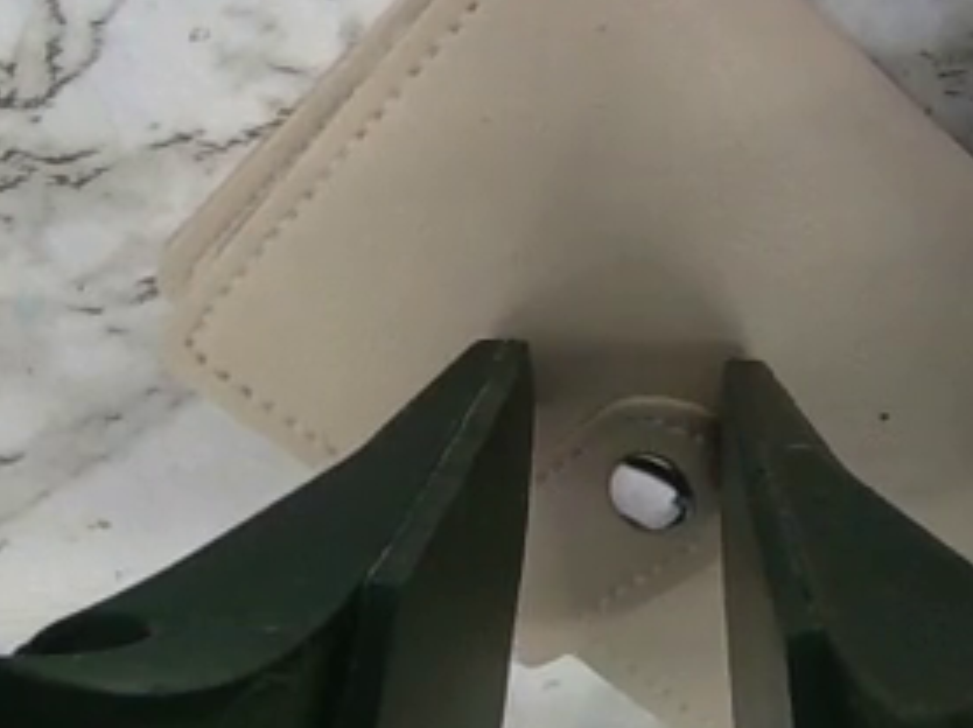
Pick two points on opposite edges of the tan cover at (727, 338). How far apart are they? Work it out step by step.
Physical span ≈ 6.5 cm
Edge pixels: (529, 552), (930, 122)
Span in pixels = √((930 − 529)² + (552 − 122)²) = 588 px
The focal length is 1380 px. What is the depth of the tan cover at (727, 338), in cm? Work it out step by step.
Distance from the camera = focal length × physical span / span in pixels = 1380 × 6.5 / 588 = 15.3 cm
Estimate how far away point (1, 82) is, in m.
0.155
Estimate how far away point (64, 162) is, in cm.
15.9
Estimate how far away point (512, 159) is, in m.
0.140
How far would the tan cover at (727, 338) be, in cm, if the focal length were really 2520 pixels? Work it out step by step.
Distance from the camera = focal length × physical span / span in pixels = 2520 × 6.5 / 588 = 27.9 cm
